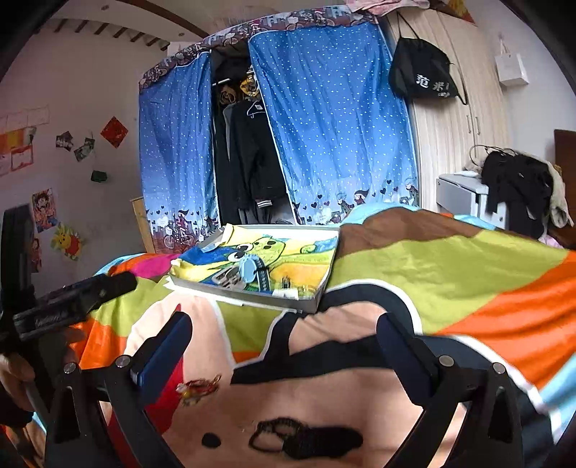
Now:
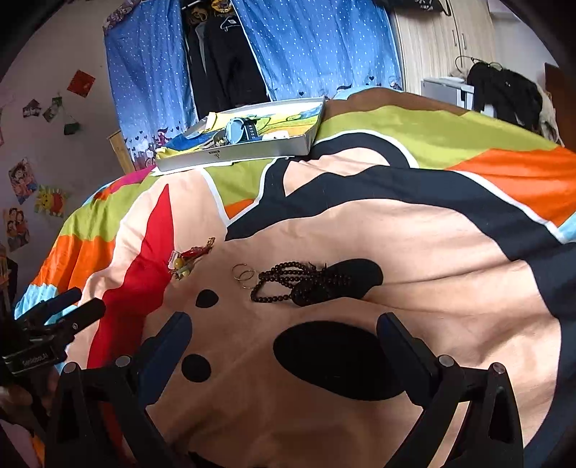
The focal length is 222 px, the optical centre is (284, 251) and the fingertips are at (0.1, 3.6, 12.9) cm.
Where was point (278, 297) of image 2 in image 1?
[272, 448]
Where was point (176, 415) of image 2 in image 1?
out of view
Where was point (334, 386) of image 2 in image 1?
out of view
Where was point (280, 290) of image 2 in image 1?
[274, 442]
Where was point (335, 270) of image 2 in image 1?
[323, 432]
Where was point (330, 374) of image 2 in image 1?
out of view
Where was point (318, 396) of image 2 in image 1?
out of view
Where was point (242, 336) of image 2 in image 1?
out of view
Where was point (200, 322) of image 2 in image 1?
[205, 459]
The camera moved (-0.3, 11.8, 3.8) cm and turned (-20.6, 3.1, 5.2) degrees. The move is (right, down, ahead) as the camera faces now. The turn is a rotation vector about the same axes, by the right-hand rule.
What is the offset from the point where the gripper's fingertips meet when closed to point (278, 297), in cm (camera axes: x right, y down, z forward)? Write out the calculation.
Match in image 1: (272, 448)
Lens distortion: too large to triangulate
Estimated depth ≈ 24.0 cm
Right of the camera = (x - centre x) × depth / focal length = (278 - 284) × 24.0 / 222 = -0.6 cm
Down from the camera = (y - centre y) × depth / focal length = (297 - 251) × 24.0 / 222 = 5.0 cm
Offset = (right, down, depth) - fingertips = (-0.6, 5.0, 24.0) - (0.1, 3.6, 12.9) = (-0.7, 1.4, 11.1) cm
Is that point where the fingertips would close? no
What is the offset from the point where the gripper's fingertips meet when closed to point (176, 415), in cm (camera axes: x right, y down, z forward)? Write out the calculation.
Match in image 1: out of view, so can't triangulate
Estimated depth ≈ 13.1 cm
Right of the camera ≈ -9.1 cm
Down from the camera ≈ 13.9 cm
Offset = (right, down, depth) - fingertips = (-9.1, 13.9, 13.1) - (0.1, 3.6, 12.9) = (-9.2, 10.3, 0.2) cm
Is that point where the fingertips would close? no
